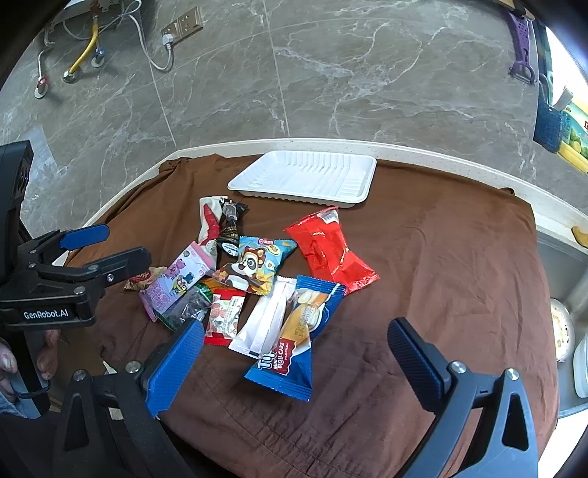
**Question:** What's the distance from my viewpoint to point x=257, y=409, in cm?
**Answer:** The camera is 17.3 centimetres from point x=257, y=409.

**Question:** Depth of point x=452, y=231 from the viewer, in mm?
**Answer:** Estimated at 282 millimetres.

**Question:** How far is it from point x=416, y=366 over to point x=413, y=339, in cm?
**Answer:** Straight line: 1.3 centimetres.

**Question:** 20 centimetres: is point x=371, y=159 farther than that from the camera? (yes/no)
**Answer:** Yes

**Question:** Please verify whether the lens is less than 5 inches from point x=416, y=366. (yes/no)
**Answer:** Yes

